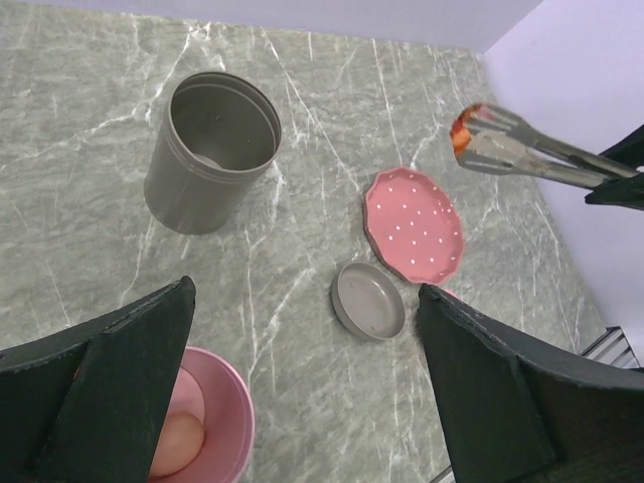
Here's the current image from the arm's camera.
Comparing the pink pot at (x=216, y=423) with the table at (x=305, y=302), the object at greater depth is the table.
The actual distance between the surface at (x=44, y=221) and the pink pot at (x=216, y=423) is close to 261 millimeters.
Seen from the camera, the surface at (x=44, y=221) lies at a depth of 389 millimeters.
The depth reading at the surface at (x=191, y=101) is 376 millimeters.
